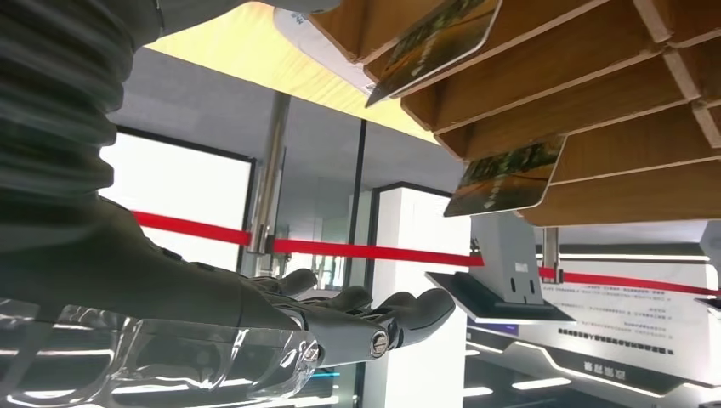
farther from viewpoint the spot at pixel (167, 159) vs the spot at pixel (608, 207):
the spot at pixel (167, 159)
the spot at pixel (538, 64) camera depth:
147 mm
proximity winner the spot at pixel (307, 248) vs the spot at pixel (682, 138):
the spot at pixel (682, 138)
